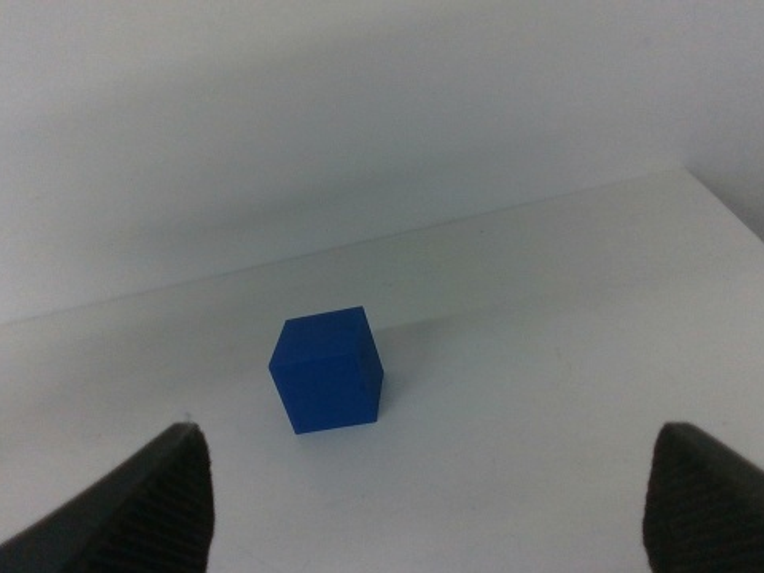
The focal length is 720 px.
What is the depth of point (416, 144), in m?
0.616
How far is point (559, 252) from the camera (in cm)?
55.2
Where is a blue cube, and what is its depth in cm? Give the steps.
Location: (327, 370)
Endpoints: (316, 316), (337, 427)
Size in pixels = √((337 - 316)² + (427 - 316)²) = 113 px
True size ≈ 6.7 cm
Distance from the camera = focal length × true size / size in pixels = 720 × 6.7 / 113 = 42.7 cm
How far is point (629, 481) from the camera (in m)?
0.343
